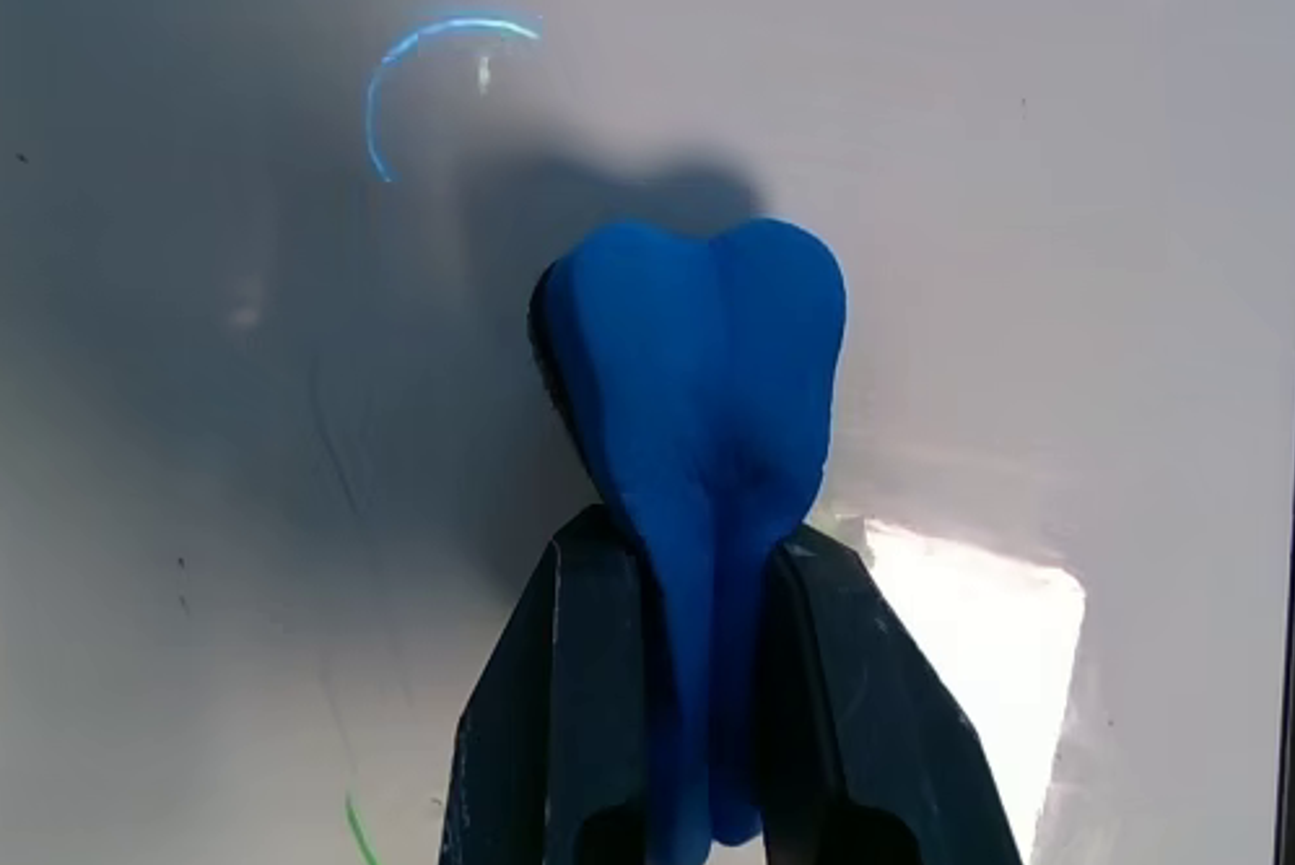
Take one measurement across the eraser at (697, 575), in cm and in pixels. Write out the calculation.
Actual span ≈ 7.0 cm
Opposite edges: (685, 235), (707, 847)
Apparent span = sqrt((707 - 685)^2 + (847 - 235)^2) = 612 px
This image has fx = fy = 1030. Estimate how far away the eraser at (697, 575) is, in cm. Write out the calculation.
Distance = focal length * actual span / apparent span = 1030 * 7.0 / 612 = 11.8 cm
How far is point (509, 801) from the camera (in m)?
0.08
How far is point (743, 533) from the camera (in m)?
0.11
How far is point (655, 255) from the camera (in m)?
0.11
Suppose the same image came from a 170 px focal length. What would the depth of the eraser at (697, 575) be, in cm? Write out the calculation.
Distance = focal length * actual span / apparent span = 170 * 7.0 / 612 = 1.9 cm
